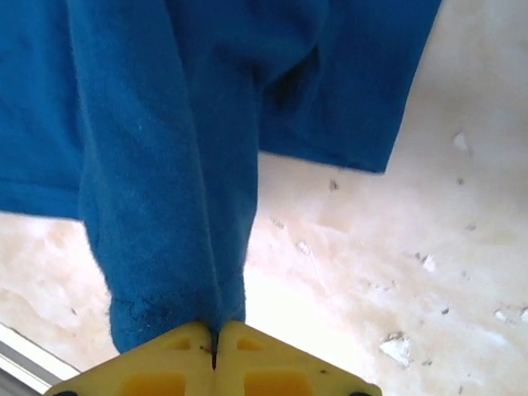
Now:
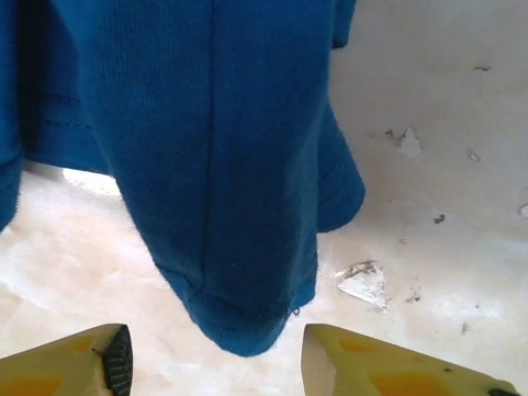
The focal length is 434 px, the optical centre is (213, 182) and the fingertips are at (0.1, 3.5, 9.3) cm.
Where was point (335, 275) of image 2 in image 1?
[379, 339]
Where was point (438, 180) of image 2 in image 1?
[444, 287]
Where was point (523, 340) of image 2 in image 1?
out of view
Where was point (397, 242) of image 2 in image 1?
[419, 323]
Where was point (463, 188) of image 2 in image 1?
[460, 294]
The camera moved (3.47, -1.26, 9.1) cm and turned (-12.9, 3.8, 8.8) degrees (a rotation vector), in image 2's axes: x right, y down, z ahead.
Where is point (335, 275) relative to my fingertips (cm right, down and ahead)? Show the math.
Same point in image 1: (379, 339)
Lens distortion: small
Corrected for the turn = (379, 339) rotated by (12.9, -3.8, -8.8) degrees = (353, 210)
Disparity in y = 210 - 275 = -65 px
Pixels from centre = 210 - 182 = 28 px
Depth = (focal length * move down - pixels from centre * move ahead) / disparity = (434 * (-1.26) - 28 * 9.1) / (-65) = (-546.84 - 254.8) / (-65) = -801.64 / (-65) = 12.3 cm
Right of the camera = (x - centre x) * depth / focal length = (335 - 213) * 12.3 / 434 = 3.5 cm
Down from the camera = (y - centre y) * depth / focal length = (275 - 182) * 12.3 / 434 = 2.6 cm
Offset = (right, down, depth) - fingertips = (3.5, 2.6, 12.3) - (0.1, 3.5, 9.3) = (3.4, -0.9, 3.0) cm
If I closed now, would that point be between the fingertips? no
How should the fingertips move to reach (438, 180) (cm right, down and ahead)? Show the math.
Same point in image 1: (444, 287)
Lens distortion: small, but the parallax is too slight for a reliable depth
Estimated depth ~ 11.1 cm
Right of the camera = (x - centre x) * depth / focal length = (438 - 213) * 11.1 / 434 = 5.8 cm
Down from the camera = (y - centre y) * depth / focal length = (180 - 182) * 11.1 / 434 = -0.1 cm
Offset = (right, down, depth) - fingertips = (5.8, -0.1, 11.1) - (0.1, 3.5, 9.3) = (5.7, -3.6, 1.8) cm
If I closed now, would that point be between the fingertips? no
